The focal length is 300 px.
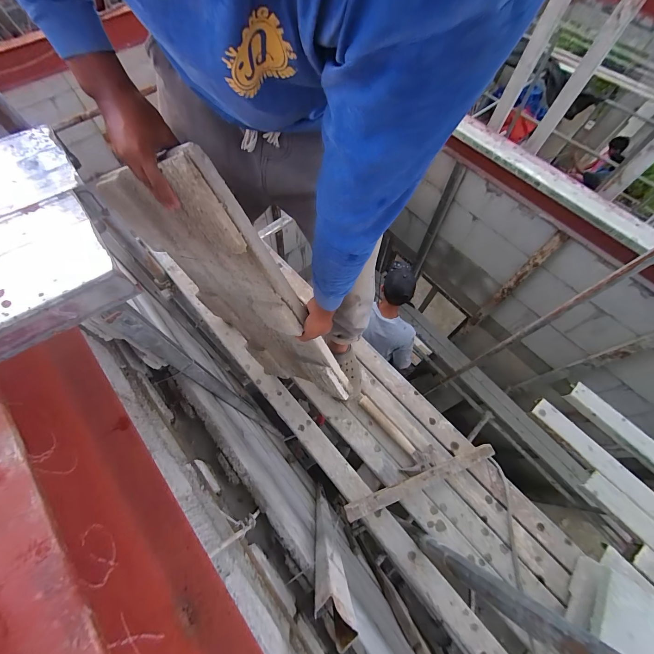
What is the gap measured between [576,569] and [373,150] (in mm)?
1290

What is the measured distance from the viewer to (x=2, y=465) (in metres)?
0.206

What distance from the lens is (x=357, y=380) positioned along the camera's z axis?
109.0 centimetres

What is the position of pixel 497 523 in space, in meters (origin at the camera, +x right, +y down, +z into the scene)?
(0.536, 0.621, 0.956)

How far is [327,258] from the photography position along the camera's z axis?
1.630 ft

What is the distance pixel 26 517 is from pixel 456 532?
3.554 feet

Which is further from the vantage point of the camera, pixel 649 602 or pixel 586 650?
pixel 649 602

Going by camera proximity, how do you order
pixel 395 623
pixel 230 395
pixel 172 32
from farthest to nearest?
pixel 395 623 > pixel 230 395 > pixel 172 32

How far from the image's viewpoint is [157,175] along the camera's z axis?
458mm

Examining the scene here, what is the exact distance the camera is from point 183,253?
70.1 centimetres

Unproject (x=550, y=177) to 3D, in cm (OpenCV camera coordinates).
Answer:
(122.9, -82.2, 168.1)

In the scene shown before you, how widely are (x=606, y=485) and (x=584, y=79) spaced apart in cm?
196.7

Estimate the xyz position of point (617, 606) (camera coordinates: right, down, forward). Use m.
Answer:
(0.762, 0.733, 0.800)

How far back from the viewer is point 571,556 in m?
0.925

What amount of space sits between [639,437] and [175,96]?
1676mm

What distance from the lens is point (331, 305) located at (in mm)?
594

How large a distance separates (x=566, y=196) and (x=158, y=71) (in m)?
1.909

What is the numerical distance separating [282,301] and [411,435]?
70.7 cm

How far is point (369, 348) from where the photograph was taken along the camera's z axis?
46.59 inches

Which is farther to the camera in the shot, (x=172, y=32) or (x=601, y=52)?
(x=601, y=52)

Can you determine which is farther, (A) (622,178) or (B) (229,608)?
(A) (622,178)

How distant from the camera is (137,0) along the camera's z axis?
0.216 metres

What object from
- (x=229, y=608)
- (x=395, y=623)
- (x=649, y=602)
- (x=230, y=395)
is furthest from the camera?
(x=395, y=623)
